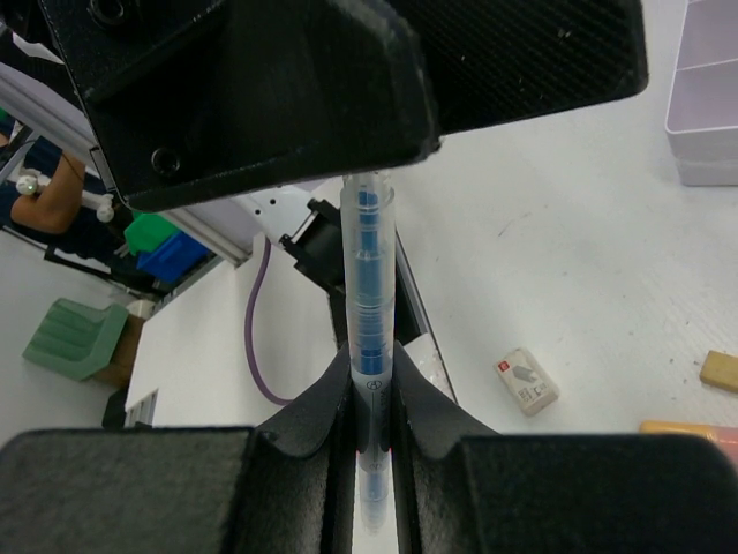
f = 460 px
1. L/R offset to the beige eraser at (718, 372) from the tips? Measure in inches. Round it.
Estimate: 9in right.
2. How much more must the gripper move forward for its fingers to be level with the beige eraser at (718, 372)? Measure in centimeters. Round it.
7cm or so.
